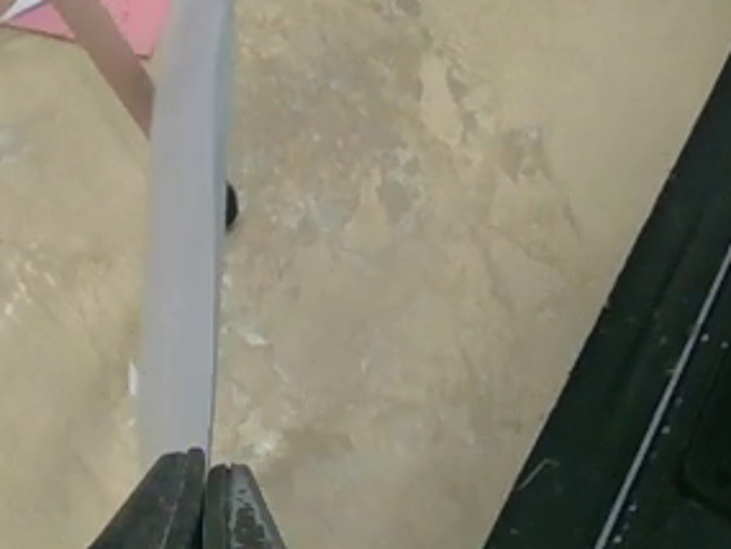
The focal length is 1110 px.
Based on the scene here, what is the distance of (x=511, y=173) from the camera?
489mm

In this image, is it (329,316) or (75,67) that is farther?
(75,67)

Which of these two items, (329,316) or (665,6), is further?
(665,6)

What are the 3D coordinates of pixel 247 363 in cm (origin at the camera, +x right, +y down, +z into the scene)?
(-4.6, 3.4, 41.8)

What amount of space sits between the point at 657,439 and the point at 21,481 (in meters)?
0.239

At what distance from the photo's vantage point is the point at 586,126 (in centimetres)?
51.1

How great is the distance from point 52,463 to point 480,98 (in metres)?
0.251

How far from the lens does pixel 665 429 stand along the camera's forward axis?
43.7cm

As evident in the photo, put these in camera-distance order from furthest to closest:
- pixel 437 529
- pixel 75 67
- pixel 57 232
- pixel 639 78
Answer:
pixel 639 78 > pixel 75 67 > pixel 57 232 > pixel 437 529

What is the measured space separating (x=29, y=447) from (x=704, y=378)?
0.862 ft

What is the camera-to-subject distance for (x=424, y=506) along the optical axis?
40.4 centimetres

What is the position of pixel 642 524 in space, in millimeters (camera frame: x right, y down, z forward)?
(100, 92, 415)

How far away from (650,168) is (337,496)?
0.704ft

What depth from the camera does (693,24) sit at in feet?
1.832

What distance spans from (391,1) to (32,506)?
0.946 ft

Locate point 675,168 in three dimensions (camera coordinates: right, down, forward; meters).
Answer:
(0.137, -0.047, 0.510)

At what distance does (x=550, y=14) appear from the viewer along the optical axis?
1.780ft

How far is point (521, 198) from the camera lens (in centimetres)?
48.3

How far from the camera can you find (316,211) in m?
0.459

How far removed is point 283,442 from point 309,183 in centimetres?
11.7

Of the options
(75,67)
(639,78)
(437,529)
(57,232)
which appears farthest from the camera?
(639,78)

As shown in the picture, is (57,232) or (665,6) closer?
(57,232)

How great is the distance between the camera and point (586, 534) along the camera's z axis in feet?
1.350
